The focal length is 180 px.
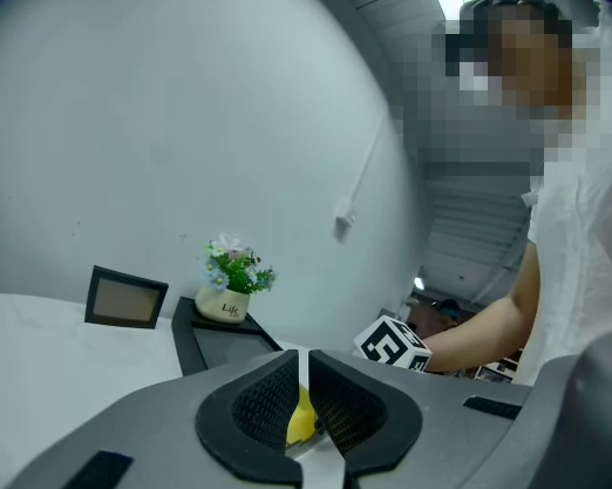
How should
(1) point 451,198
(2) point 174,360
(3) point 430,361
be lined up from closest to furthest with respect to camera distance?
(3) point 430,361 → (2) point 174,360 → (1) point 451,198

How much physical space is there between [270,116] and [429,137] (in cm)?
156.1

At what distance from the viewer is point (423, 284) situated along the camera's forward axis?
413.7 centimetres

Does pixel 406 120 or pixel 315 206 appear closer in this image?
pixel 315 206

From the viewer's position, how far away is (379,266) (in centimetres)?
118.3

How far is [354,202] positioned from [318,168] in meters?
0.278

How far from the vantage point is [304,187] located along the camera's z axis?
61.3cm

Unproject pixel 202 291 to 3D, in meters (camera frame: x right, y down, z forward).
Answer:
(-0.231, 0.101, 0.349)

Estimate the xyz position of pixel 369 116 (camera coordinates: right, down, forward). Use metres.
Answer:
(0.332, -0.670, 0.809)

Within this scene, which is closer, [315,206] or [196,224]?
[196,224]

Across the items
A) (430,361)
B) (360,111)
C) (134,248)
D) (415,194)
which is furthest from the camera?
(415,194)

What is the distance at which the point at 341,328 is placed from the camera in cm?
101.2

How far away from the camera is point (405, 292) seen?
1900 millimetres

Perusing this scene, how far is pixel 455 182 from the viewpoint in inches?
56.05

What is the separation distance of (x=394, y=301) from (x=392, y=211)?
1019 mm

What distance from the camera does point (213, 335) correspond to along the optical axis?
0.304 meters

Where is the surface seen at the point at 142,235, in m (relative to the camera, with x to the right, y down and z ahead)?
(-0.370, -0.031, 0.316)

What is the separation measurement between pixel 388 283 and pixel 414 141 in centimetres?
122.3

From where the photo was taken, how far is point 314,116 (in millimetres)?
586

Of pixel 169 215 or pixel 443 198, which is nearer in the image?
pixel 169 215

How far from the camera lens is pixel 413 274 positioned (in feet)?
6.568

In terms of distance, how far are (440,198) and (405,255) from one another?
1.093 m

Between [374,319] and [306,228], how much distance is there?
3.848ft
